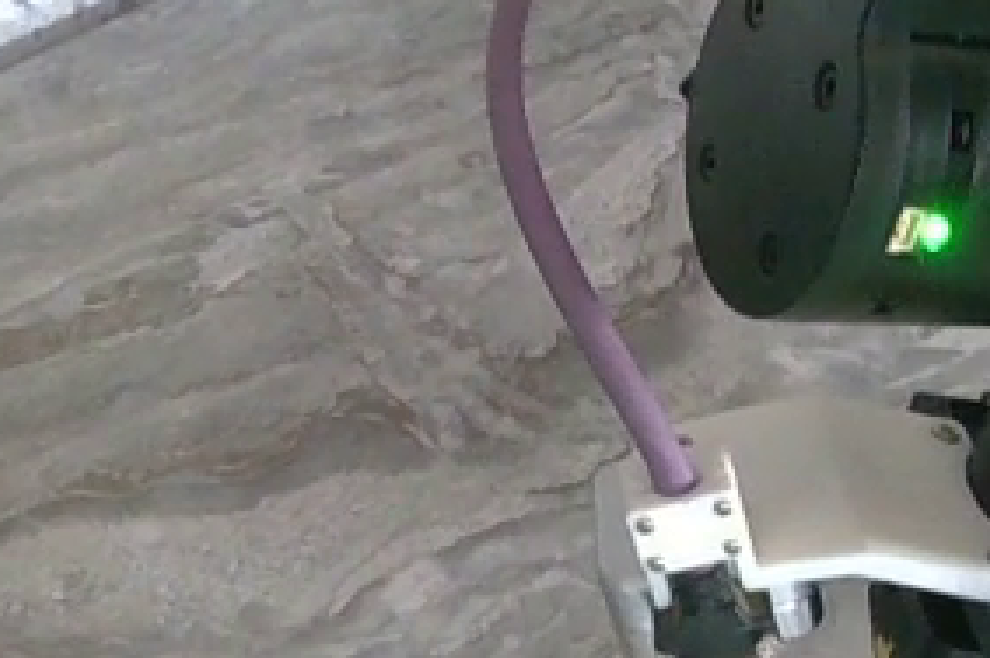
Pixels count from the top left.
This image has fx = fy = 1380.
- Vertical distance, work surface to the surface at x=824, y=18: 236 millimeters
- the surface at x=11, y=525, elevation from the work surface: 0 millimeters
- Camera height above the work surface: 318 millimeters
